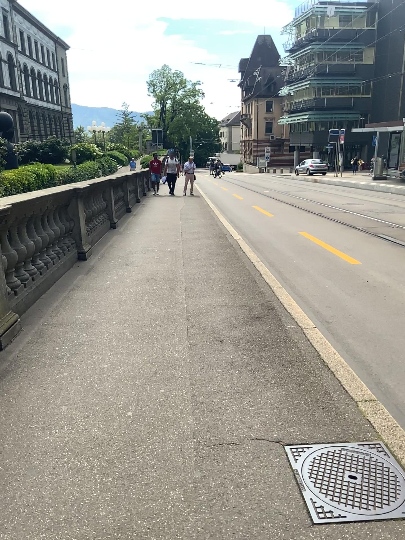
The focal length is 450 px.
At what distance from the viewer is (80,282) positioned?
4.91 meters

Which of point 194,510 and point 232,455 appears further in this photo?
point 232,455

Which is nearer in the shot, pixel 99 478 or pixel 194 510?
pixel 194 510

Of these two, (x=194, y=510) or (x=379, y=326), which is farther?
(x=379, y=326)

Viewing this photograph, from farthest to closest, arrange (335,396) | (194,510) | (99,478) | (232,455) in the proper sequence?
(335,396) → (232,455) → (99,478) → (194,510)

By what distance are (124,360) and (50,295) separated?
61.9 inches

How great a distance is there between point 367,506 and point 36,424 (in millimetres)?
1721

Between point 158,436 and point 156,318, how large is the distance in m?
1.79

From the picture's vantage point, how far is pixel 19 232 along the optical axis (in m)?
4.27

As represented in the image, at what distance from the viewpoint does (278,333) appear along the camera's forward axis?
3.82 meters

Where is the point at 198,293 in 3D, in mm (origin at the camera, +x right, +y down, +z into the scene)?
(-36, 313, 4812)

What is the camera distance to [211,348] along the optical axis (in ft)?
11.5

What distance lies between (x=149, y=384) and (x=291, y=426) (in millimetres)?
954

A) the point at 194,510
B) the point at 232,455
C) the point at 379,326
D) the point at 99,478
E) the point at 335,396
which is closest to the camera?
the point at 194,510

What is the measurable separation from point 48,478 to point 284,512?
106 cm

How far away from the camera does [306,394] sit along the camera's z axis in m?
2.83

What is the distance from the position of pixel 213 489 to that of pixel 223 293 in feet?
9.59

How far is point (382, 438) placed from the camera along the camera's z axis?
2.38m

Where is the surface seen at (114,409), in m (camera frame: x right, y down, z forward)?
(-0.51, 0.85, 2.63)

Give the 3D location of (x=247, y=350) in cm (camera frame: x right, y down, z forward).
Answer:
(35, 67, 348)

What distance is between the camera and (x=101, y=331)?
3.79 metres

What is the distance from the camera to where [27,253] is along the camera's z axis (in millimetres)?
4363

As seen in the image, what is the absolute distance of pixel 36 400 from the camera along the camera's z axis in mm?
2707
